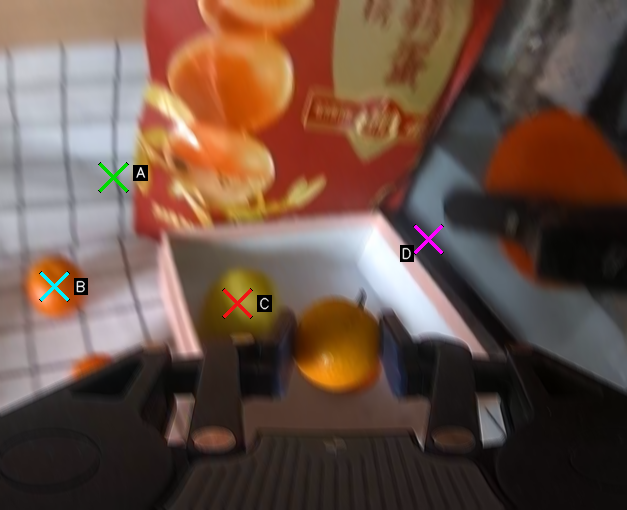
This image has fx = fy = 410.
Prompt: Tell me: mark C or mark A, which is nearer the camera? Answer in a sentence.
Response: That would be mark C.

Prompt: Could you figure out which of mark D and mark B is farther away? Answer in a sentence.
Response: I think mark D.

